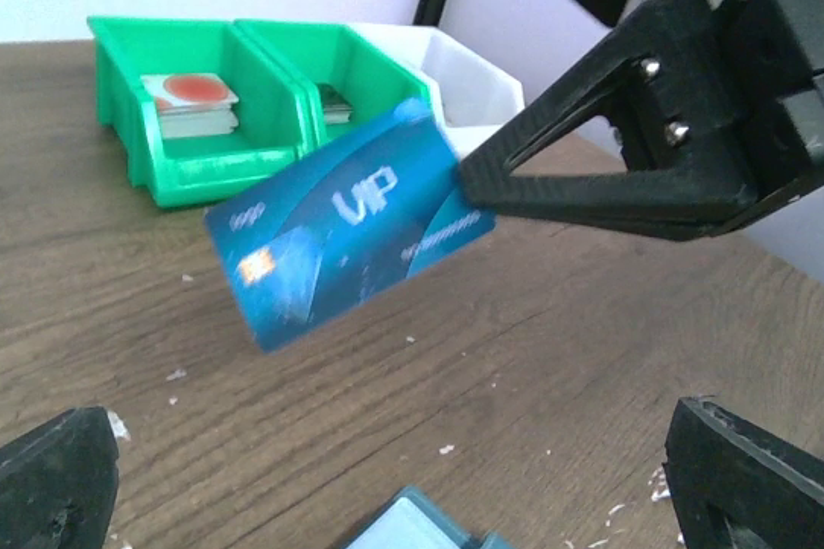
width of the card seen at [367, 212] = 2.0in
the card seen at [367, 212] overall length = 3.2in
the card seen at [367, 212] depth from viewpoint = 7.4in
